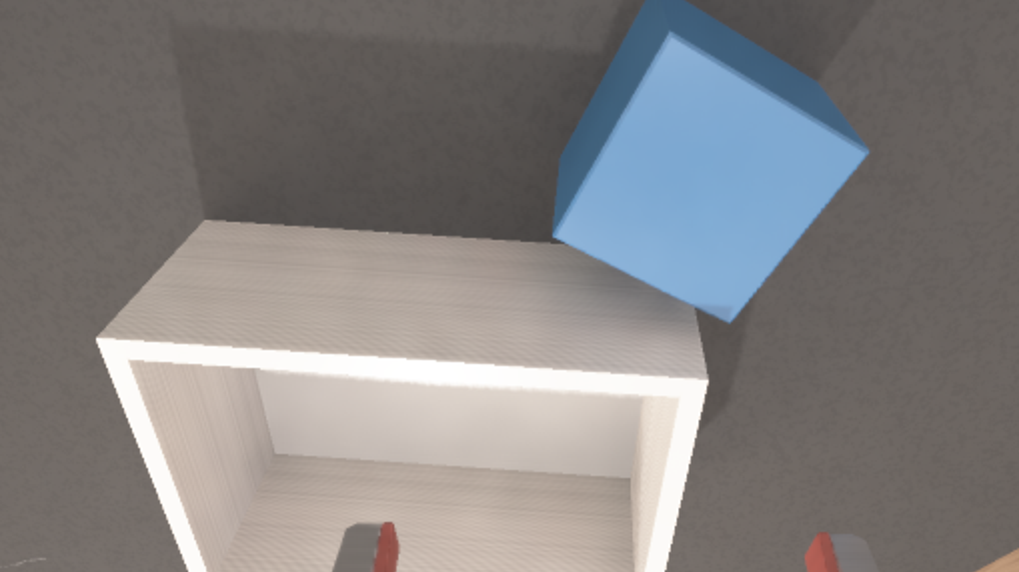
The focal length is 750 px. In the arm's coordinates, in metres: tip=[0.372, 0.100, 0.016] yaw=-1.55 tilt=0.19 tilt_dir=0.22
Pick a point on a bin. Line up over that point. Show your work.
Bin: pixel (409, 449)
Going straight down, the gripper lands at: (601, 230)
Offset right in the image ≈ -0.059 m
Offset up in the image ≈ -0.082 m
Image right, in the arm's axes = (cos(yaw), sin(yaw)) = (cos(-1.55), sin(-1.55)) = (0.021, -1.000)
Image up, in the arm's axes = (-sin(yaw), cos(yaw)) = (1.000, 0.021)
Move = offset right * image right + offset up * image up = -0.059 * (0.021, -1.000) + (-0.082) * (1.000, 0.021) = (-0.083, 0.057) m
Target = tip + move = (0.372, 0.100) + (-0.083, 0.057) = (0.289, 0.157) m
Length of the move = sqrt((-0.083)^2 + 0.057^2) = 0.101 m
Lined up before moving (within 0.02 m)? 0.101 >= 0.02, so no
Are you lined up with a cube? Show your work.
Cube: pixel (699, 159)
Going straight down, the gripper lands at: (601, 230)
Offset right in the image ≈ 0.016 m
Offset up in the image ≈ 0.038 m
Image right, in the arm's axes = (cos(yaw), sin(yaw)) = (cos(-1.55), sin(-1.55)) = (0.021, -1.000)
Image up, in the arm's axes = (-sin(yaw), cos(yaw)) = (1.000, 0.021)
Move = offset right * image right + offset up * image up = 0.016 * (0.021, -1.000) + 0.038 * (1.000, 0.021) = (0.038, -0.015) m
Target = tip + move = (0.372, 0.100) + (0.038, -0.015) = (0.410, 0.085) m
Length of the move = sqrt(0.038^2 + (-0.015)^2) = 0.041 m
Lined up (within 0.02 m)? 0.041 >= 0.02, so no
